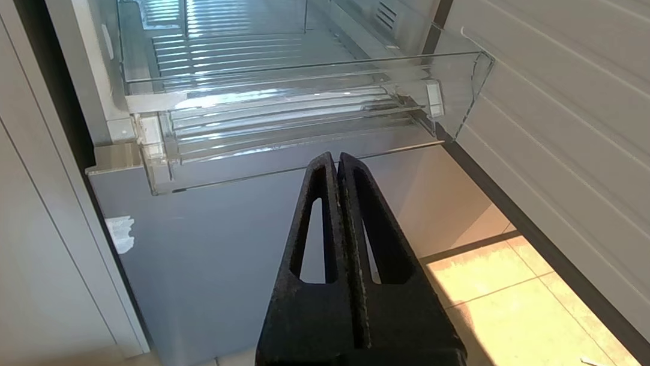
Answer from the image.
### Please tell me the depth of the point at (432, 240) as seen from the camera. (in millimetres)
It's 1291 mm away.

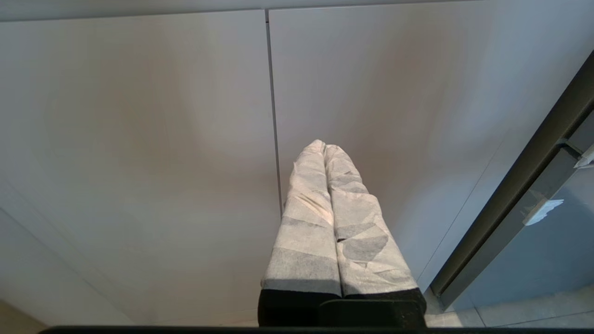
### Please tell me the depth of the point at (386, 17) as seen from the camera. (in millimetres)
It's 374 mm away.

